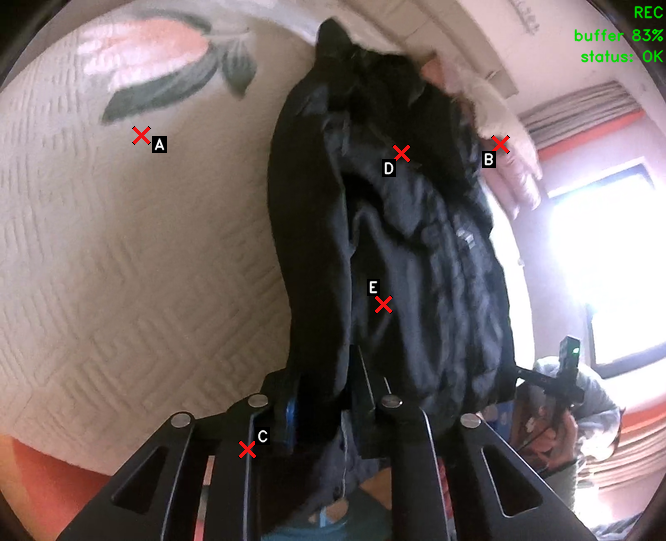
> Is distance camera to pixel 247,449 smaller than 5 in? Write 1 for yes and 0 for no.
1
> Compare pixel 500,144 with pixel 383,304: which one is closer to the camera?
pixel 383,304
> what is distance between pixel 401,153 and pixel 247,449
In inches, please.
12.9 in
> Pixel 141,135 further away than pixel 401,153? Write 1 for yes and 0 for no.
0
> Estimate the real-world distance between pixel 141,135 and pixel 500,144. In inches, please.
48.5 in
